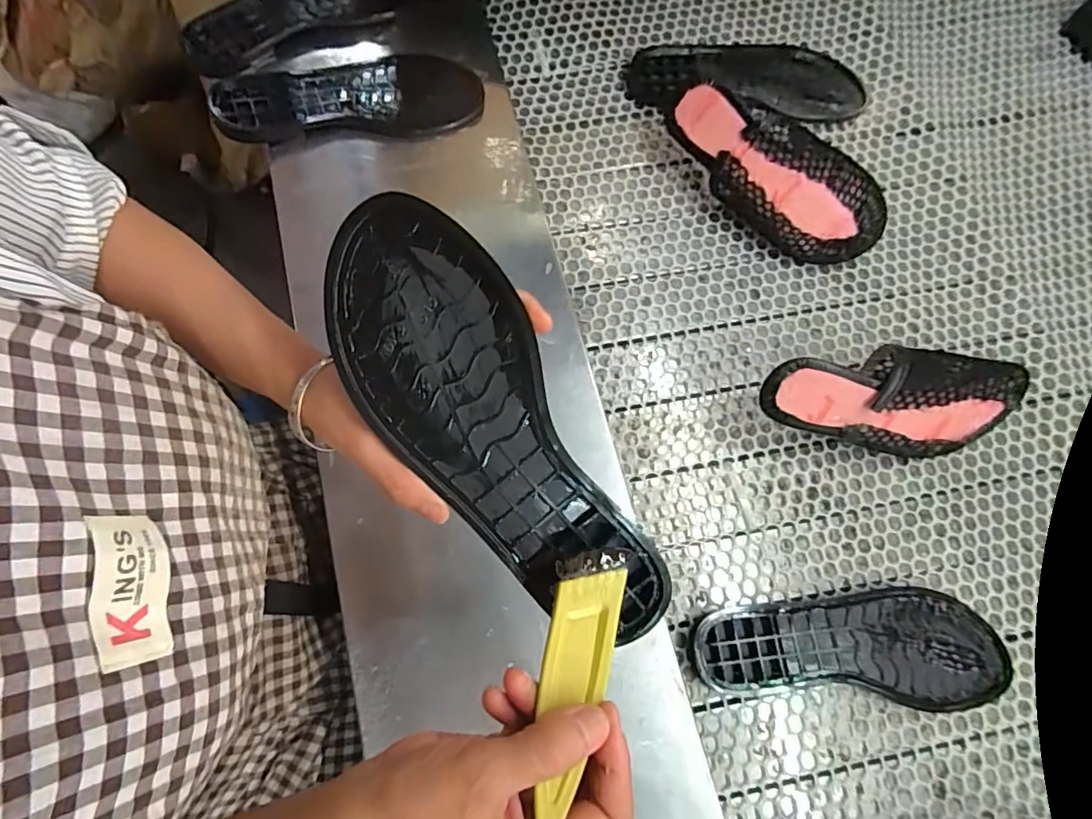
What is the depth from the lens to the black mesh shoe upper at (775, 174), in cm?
51.7
